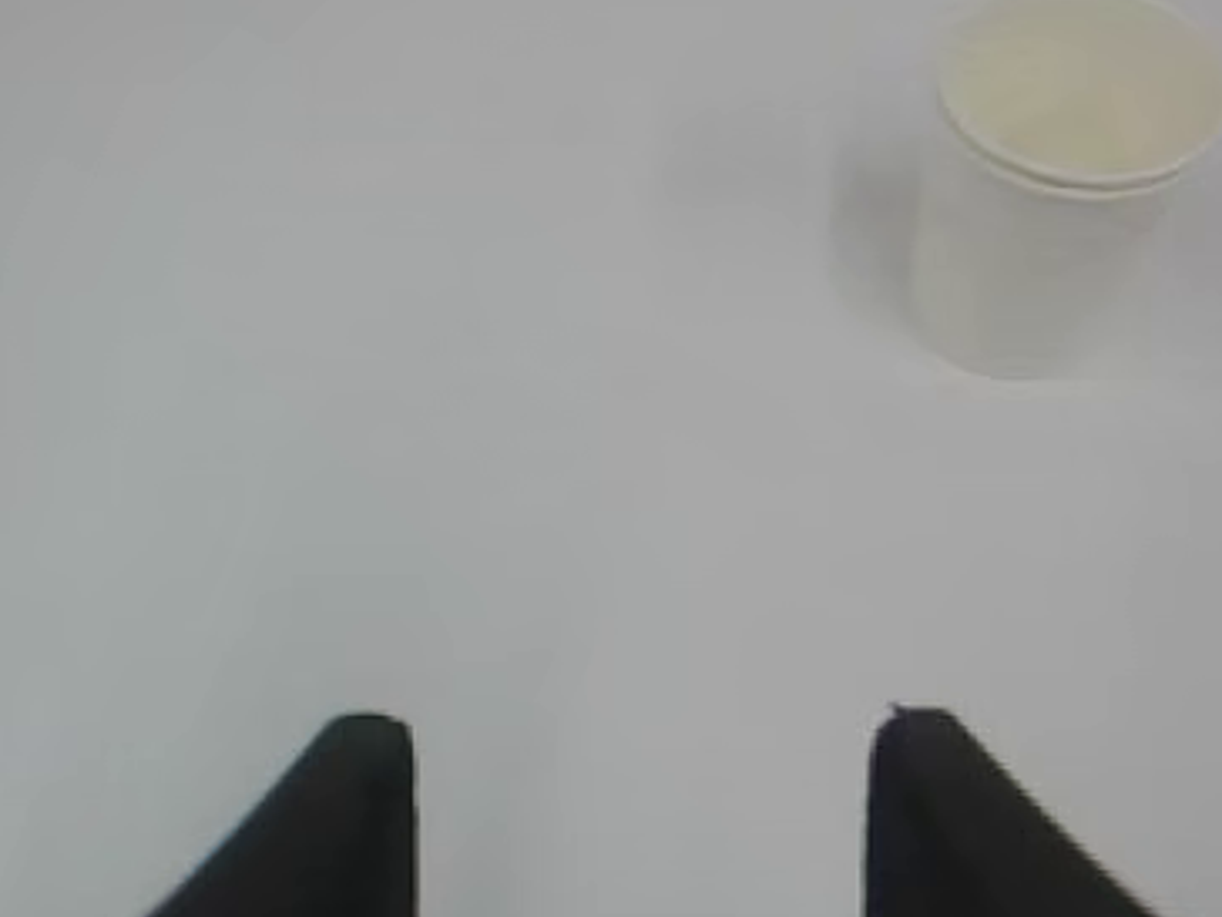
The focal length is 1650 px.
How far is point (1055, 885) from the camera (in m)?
0.092
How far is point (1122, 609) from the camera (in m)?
0.416
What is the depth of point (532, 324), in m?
0.463
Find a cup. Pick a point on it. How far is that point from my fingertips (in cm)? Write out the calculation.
Where the fingertips would meet: at (645, 837), depth ≈ 12.0 cm
Cup: at (1079, 89), depth ≈ 44.8 cm
Ahead = object depth - fingertip depth = 44.8 - 12.0 = 32.8 cm
Right of the fingertips ≈ 12.3 cm
Down from the fingertips ≈ -11.7 cm
Distance = √(ahead² + right² + down²) = √(32.8² + 12.3² + (-11.7)²) = 36.9 cm
